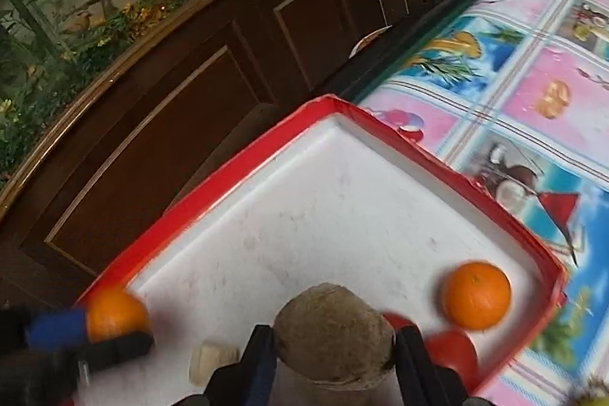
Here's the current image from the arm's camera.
Does the tray at column 332, row 196 need to move down or up in the image so that it reaches the brown rough fruit at column 329, row 335?
=> Down.
For grasp planning: is the width of the brown rough fruit at column 329, row 335 less than 6 cm?
=> Yes.
When the brown rough fruit at column 329, row 335 is the comparison point, does the tray at column 332, row 196 sit farther from the camera or closer to it?
=> Farther.
